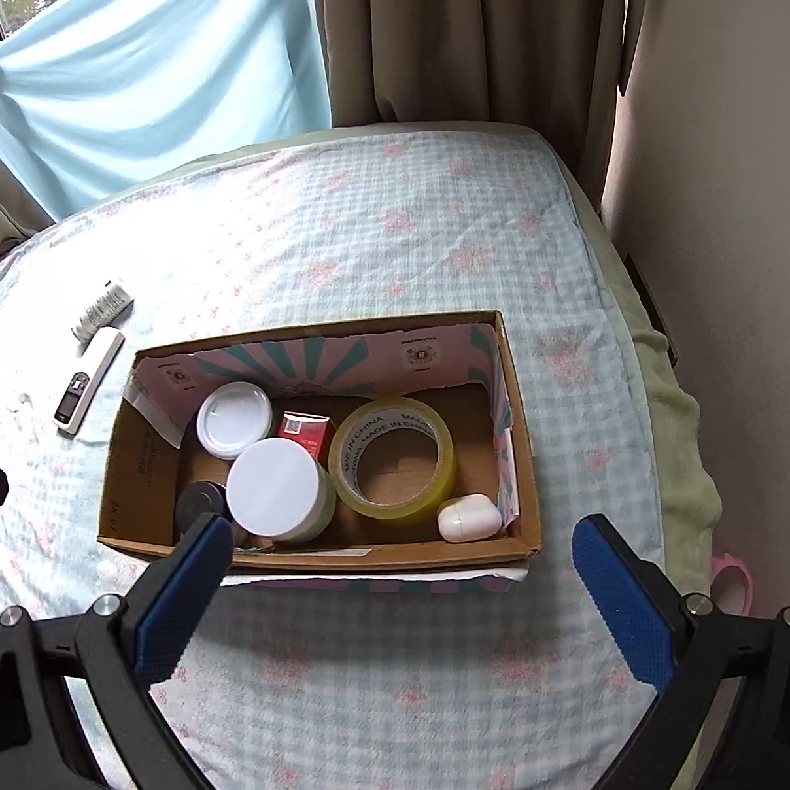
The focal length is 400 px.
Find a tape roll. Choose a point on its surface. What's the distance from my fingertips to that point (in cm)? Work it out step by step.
Where the fingertips would meet: at (403, 514), depth ≈ 12.9 cm
Tape roll: at (375, 418), depth ≈ 32.2 cm
Forward = object depth − fingertip depth = 32.2 − 12.9 = 19.3 cm
Right of the fingertips ≈ -2.1 cm
Down from the fingertips ≈ -2.4 cm
Straight-line distance = √(forward² + right² + down²) = √(19.3² + (-2.1)² + (-2.4)²) = 19.6 cm
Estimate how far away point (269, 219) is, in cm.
51.4
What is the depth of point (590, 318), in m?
0.374
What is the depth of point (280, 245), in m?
0.483
